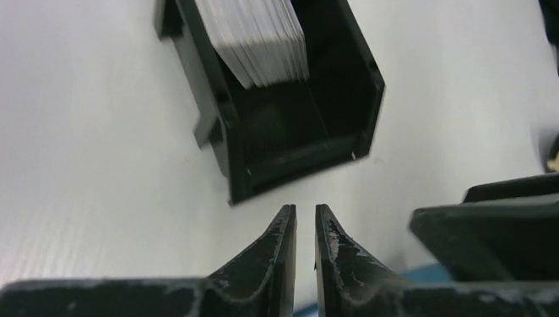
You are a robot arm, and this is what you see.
Depth check: which is nearer the camera, the point at (39, 252) or the point at (122, 18)? Answer: point at (39, 252)
Who is nearer to the camera, the box at (344, 73) or the point at (18, 175)? Answer: point at (18, 175)
Pick the farther one: the point at (271, 134) or the point at (236, 176). Answer: point at (271, 134)
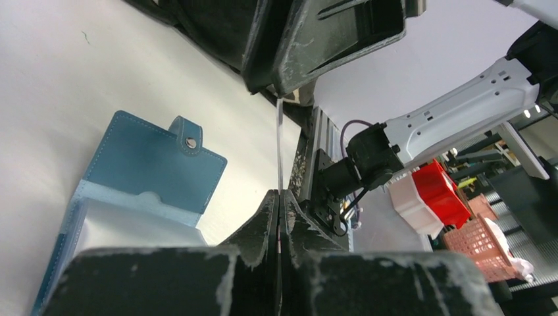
Depth check: which is nearer the camera, the point at (320, 15) or the point at (337, 179)? Answer: point at (320, 15)
Who is nearer to the camera, the point at (382, 110) or the point at (166, 64)? Answer: point at (166, 64)
Pick the farther one: the point at (328, 118) or the point at (70, 71). Answer: point at (328, 118)
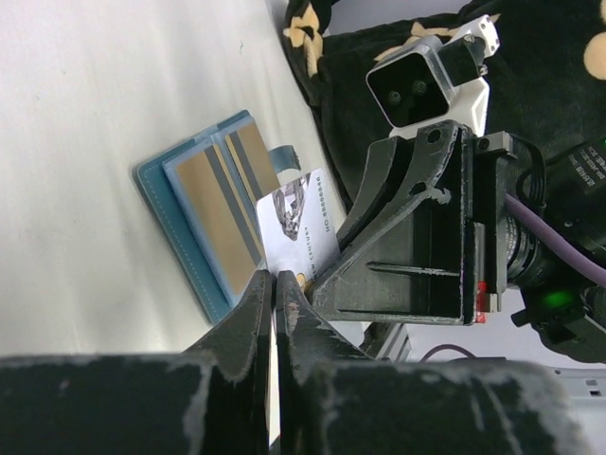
Depth check: which is nearer the camera, the point at (148, 117) or the card at (301, 220)? Answer: card at (301, 220)
Who is nearer to the camera, the point at (36, 319) or the point at (353, 142)? Answer: point at (36, 319)
Pick the farther one: the point at (256, 304) or the point at (487, 253). Answer: point at (487, 253)
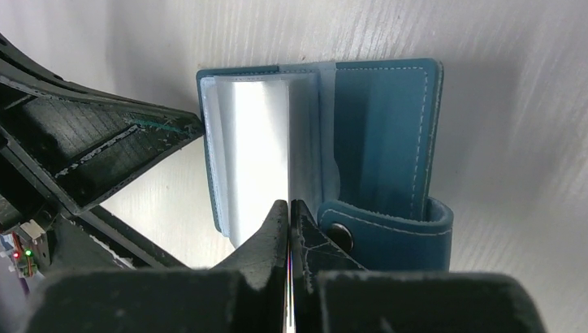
Depth check: which is nearer the camera, the point at (237, 151) or the cover at (380, 125)? Answer: cover at (380, 125)
Who is nearer to the camera, the point at (148, 20) or the point at (257, 196)? Answer: point at (257, 196)
Pick the farther one: the point at (569, 8) or the point at (244, 205). Answer: point at (244, 205)
